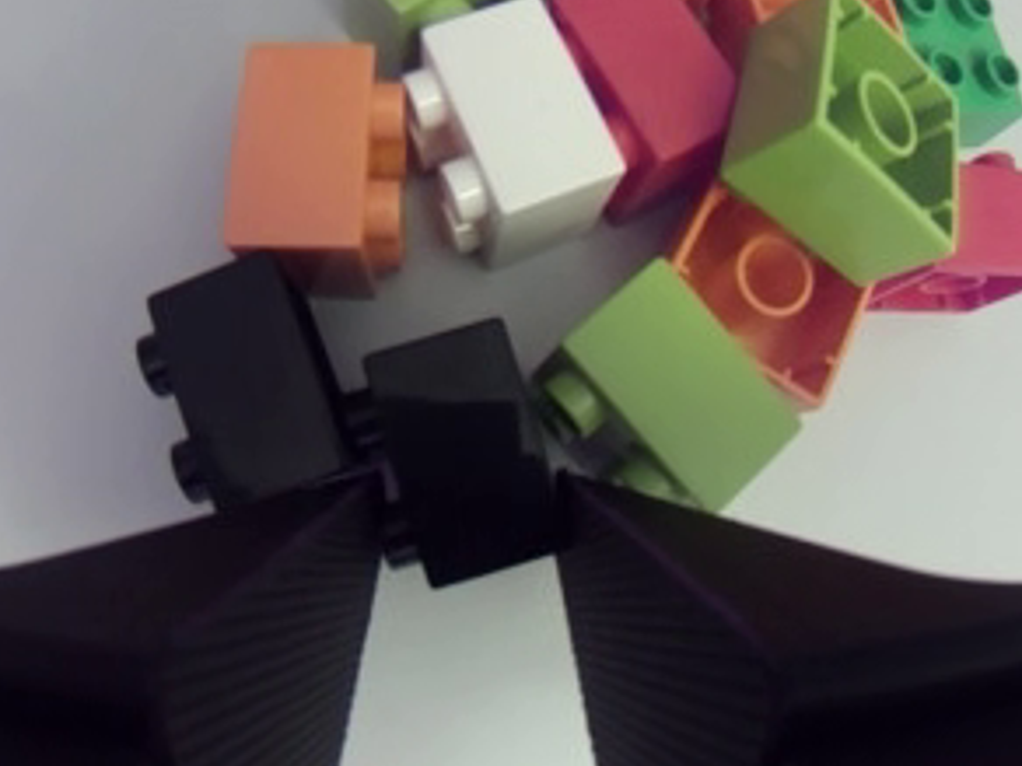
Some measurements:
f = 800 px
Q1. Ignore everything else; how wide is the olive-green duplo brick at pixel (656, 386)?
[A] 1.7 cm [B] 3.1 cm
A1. [B]

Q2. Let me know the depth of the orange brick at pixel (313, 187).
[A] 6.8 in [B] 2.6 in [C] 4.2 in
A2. [C]

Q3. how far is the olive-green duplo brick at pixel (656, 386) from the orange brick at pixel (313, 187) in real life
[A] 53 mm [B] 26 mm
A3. [A]

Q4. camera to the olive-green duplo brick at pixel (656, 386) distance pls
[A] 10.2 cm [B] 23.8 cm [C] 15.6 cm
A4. [A]

